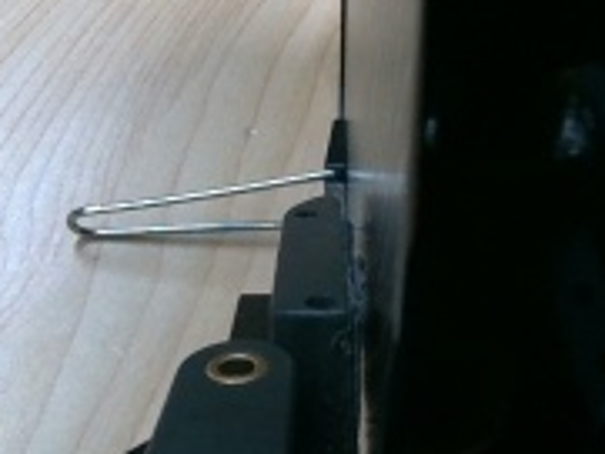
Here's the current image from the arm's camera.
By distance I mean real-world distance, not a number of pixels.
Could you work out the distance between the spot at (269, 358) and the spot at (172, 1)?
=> ~198 mm
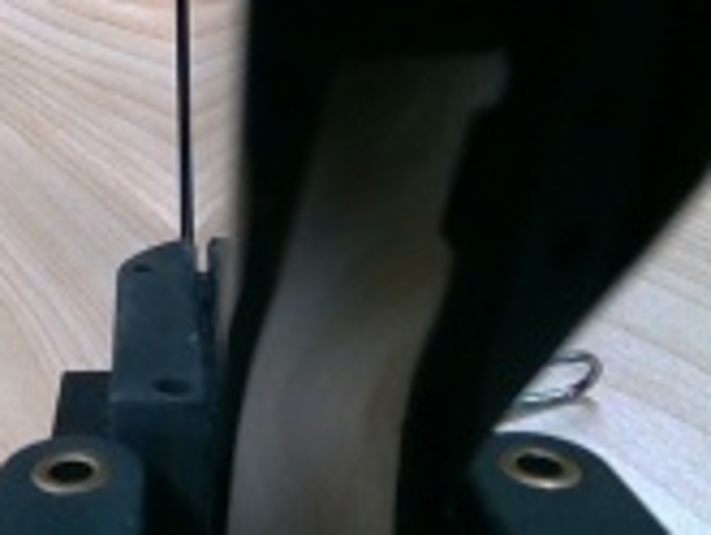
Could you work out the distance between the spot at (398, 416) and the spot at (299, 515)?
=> ~11 mm
